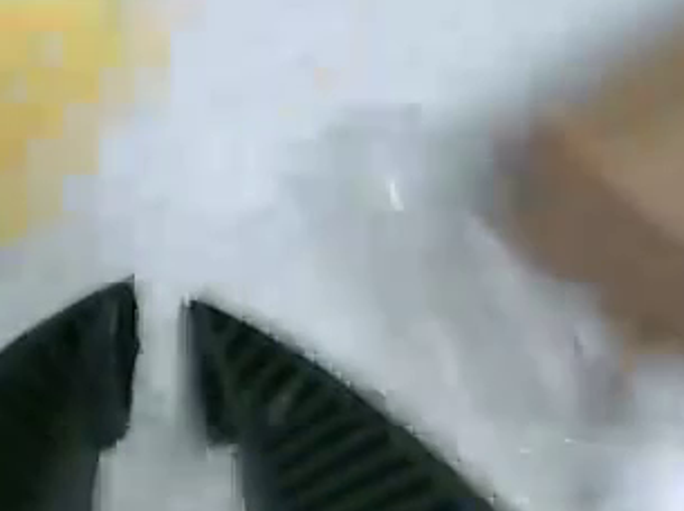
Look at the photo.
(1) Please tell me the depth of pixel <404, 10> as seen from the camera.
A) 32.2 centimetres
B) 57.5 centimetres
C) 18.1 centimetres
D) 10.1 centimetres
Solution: A) 32.2 centimetres
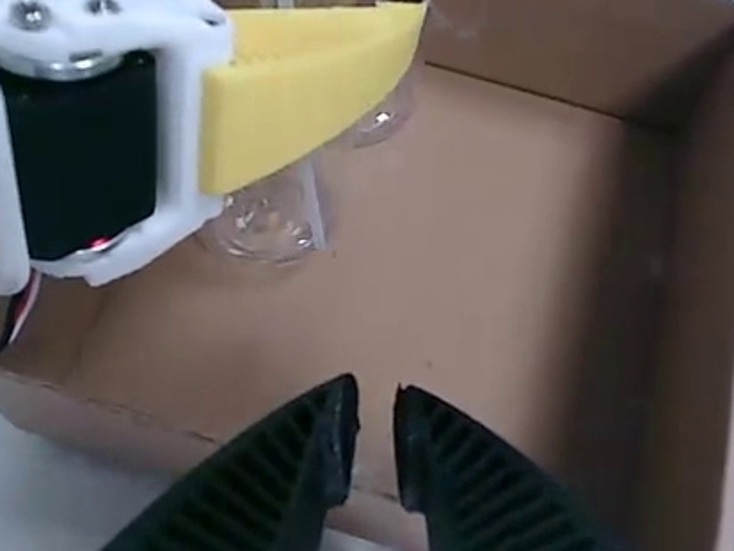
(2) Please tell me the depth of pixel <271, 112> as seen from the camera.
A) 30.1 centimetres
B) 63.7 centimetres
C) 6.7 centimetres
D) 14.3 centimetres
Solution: D) 14.3 centimetres
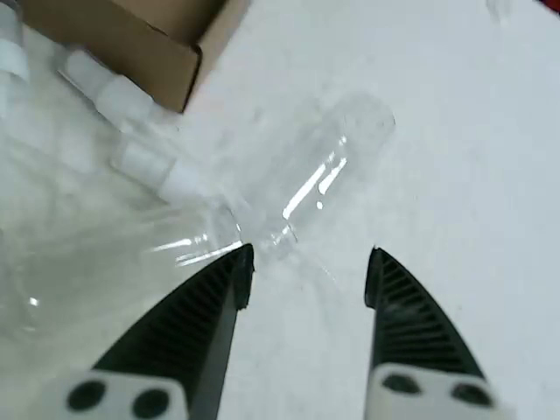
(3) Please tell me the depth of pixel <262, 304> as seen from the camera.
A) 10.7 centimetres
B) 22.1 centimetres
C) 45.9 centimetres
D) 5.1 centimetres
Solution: B) 22.1 centimetres
